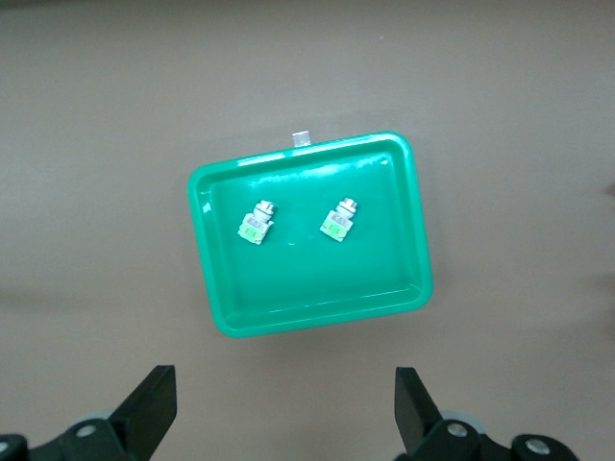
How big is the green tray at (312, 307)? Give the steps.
True span ~ 33.2 cm
Edges: (200, 255), (422, 217)
Span in pixels = sqrt((422 - 200)**2 + (255 - 217)**2) = 225 px
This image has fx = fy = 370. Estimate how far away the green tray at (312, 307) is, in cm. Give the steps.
Distance = focal length * true span / span in pixels = 370 * 33.2 / 225 = 54.6 cm
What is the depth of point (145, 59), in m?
0.561
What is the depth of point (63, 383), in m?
0.612
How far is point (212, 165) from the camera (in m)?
0.544
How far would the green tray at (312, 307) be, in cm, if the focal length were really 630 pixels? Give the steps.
Distance = focal length * true span / span in pixels = 630 * 33.2 / 225 = 93.0 cm
